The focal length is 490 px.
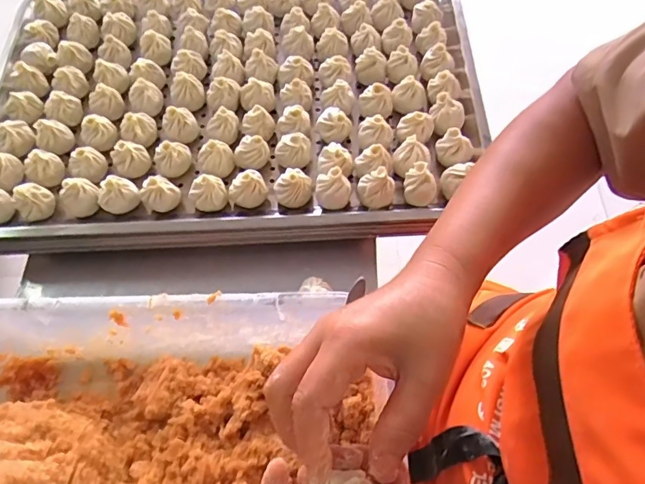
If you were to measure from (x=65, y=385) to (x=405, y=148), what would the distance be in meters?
0.42

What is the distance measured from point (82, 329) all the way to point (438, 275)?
325mm

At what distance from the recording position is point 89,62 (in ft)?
2.10

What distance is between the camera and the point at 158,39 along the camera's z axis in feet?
2.05

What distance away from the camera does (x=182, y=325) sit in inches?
16.42

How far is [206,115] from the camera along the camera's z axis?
0.61m

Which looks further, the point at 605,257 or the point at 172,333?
the point at 172,333

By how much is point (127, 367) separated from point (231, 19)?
44.5 cm

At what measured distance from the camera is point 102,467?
0.40 m

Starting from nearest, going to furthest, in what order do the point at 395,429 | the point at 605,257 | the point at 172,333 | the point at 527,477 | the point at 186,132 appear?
the point at 395,429 < the point at 605,257 < the point at 527,477 < the point at 172,333 < the point at 186,132

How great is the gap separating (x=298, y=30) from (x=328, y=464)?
537 millimetres

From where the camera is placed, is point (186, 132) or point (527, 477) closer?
point (527, 477)

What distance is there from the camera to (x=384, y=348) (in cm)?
23.8

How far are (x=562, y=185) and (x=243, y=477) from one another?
32.4 cm

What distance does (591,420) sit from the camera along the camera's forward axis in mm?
227

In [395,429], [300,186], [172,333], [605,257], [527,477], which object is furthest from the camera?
[300,186]

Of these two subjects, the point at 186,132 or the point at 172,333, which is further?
the point at 186,132

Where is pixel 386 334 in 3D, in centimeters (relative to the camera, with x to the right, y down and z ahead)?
(3.1, 4.5, 23.9)

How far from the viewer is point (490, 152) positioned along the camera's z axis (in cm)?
33.2

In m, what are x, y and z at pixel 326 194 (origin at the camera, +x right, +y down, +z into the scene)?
(0.004, -0.049, 0.518)

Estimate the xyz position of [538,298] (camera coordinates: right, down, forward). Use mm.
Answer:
(239, 63, 545)

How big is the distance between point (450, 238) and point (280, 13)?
0.52 m

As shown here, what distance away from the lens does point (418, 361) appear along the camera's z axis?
240mm
